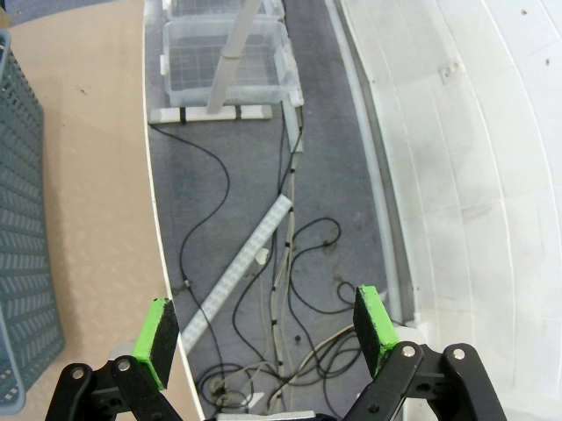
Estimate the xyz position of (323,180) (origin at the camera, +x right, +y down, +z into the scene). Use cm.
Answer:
(18.4, -17.0, 135.7)

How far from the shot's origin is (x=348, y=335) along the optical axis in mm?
1291

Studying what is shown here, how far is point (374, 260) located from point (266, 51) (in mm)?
1075

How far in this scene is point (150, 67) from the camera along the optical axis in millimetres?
1180

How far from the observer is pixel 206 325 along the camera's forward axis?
1125mm

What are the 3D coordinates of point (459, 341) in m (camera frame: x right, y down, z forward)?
(0.710, 0.484, 1.067)

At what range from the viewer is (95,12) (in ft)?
0.98

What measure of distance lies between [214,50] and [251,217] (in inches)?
30.01

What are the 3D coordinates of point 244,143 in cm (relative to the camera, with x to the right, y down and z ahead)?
(-14.8, -31.2, 127.3)

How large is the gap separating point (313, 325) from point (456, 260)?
62.4 centimetres

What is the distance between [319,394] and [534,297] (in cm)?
92.7

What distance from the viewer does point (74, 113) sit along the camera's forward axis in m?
0.28

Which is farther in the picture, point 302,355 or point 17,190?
point 302,355

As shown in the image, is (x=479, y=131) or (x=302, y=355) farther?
(x=302, y=355)

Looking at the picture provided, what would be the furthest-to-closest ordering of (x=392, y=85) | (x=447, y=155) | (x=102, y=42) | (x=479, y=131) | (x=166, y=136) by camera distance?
1. (x=392, y=85)
2. (x=166, y=136)
3. (x=447, y=155)
4. (x=479, y=131)
5. (x=102, y=42)

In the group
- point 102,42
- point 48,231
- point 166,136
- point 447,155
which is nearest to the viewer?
point 48,231

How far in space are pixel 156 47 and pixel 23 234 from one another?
1.30 meters

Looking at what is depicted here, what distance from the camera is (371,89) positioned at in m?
1.40

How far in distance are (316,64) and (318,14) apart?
372mm

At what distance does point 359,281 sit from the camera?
134.2 centimetres

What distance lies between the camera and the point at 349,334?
129.4cm

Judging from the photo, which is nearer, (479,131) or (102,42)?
(102,42)

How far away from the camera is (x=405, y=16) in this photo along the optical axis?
1.09 m
